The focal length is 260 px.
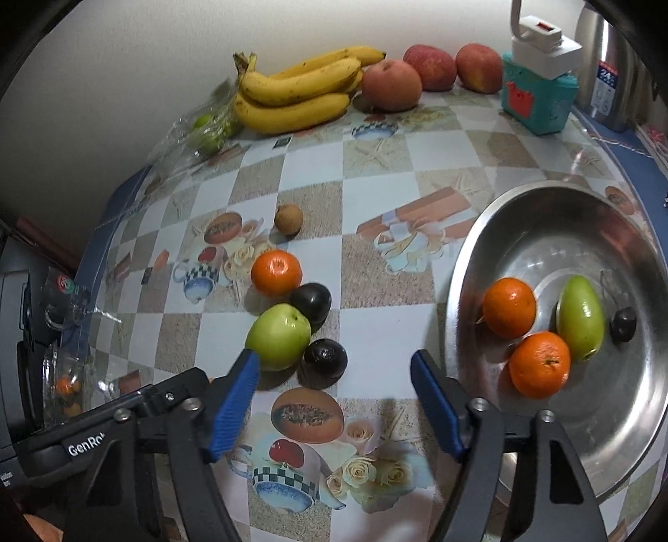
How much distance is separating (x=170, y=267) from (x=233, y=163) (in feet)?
0.51

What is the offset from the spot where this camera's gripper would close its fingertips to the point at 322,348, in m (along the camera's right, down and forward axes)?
(-0.007, 0.000, 0.021)

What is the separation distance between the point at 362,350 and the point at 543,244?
16.2 cm

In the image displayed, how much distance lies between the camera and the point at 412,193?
19.7cm

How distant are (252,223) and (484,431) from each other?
0.24 m

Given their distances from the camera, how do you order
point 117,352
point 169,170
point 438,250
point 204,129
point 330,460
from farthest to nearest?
point 169,170, point 204,129, point 117,352, point 438,250, point 330,460

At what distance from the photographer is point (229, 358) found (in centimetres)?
19.1

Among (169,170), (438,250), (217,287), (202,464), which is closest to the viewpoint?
(202,464)

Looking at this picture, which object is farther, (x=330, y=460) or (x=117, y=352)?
(x=117, y=352)

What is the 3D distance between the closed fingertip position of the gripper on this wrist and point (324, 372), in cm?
2.6

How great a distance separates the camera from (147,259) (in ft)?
0.94

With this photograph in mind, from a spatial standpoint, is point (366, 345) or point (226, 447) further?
point (366, 345)

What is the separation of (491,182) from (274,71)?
32.3 centimetres

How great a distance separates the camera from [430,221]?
0.18 meters

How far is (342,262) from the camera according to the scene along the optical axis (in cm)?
19.3

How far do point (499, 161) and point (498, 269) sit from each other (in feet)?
0.39

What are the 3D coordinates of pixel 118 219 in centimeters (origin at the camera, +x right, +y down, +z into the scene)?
(-46.9, -14.7, 40.1)

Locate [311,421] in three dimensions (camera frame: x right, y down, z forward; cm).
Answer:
(-1.4, 9.1, 15.5)

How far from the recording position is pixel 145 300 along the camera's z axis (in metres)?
0.26

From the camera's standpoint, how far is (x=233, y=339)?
19.7 cm

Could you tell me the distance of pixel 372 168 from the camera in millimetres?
219

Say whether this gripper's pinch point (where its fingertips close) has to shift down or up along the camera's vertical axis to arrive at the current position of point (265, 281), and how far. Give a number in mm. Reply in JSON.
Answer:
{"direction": "up", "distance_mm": 40}

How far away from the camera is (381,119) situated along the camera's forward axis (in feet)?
0.81

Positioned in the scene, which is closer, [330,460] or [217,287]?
[330,460]

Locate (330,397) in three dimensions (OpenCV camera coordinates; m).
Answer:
(-0.001, 0.073, 0.158)

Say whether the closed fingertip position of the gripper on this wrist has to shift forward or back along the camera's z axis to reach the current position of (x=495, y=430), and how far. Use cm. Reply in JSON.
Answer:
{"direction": "back", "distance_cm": 7.4}

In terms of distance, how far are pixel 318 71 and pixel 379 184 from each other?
177 millimetres
